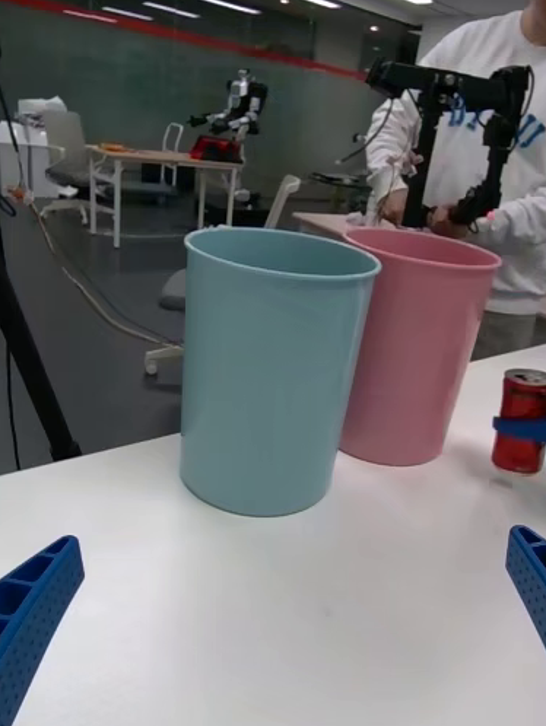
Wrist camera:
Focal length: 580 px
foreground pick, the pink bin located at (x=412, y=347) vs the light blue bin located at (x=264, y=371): The light blue bin.
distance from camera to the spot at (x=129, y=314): 304.3 cm.
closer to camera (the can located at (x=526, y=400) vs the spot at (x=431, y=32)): The can located at (x=526, y=400).
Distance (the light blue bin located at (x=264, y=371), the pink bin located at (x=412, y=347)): 16.5 cm.
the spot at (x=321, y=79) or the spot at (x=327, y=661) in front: The spot at (x=327, y=661).
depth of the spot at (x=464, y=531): 46.8 cm.
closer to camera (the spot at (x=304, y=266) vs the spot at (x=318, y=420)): The spot at (x=318, y=420).
